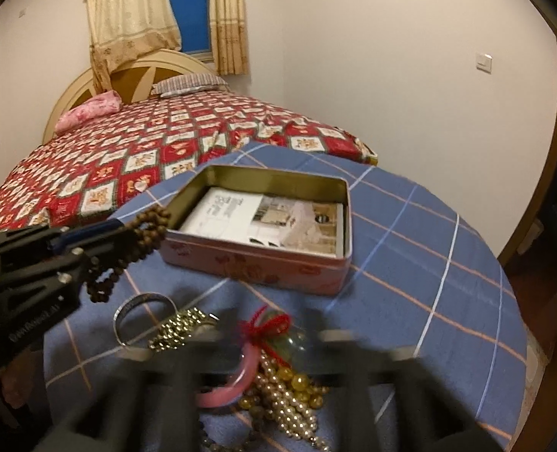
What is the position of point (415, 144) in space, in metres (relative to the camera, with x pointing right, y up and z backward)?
(0.826, 0.489, -1.167)

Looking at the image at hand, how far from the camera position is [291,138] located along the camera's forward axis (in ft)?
1.739

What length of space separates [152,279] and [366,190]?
32.6 cm

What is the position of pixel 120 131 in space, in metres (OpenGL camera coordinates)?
(-0.655, 0.403, -0.755)

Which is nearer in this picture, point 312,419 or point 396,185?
point 312,419

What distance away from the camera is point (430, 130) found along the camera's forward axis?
1.030 m

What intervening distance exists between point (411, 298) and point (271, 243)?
0.163 m

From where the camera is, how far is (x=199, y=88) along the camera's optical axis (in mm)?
1561

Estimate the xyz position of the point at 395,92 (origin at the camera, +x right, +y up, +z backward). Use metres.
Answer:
(0.731, 0.821, -1.138)

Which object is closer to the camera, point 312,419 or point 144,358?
point 144,358

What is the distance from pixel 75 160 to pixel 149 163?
1.482ft

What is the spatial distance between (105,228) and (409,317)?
10.40 inches

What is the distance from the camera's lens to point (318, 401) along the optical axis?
0.125m

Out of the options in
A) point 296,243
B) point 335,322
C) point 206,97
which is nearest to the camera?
point 335,322

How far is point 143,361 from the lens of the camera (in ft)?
0.199

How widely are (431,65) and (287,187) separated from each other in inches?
50.01

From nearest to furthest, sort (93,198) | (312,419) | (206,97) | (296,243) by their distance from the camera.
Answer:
(312,419), (296,243), (93,198), (206,97)

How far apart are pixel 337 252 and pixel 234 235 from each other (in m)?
0.119

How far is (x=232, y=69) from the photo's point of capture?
1831 mm

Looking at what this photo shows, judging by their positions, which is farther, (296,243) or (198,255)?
(296,243)

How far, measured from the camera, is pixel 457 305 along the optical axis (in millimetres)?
184

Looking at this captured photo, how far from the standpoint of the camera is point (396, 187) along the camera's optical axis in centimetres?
36.3

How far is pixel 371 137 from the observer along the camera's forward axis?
1.468 metres
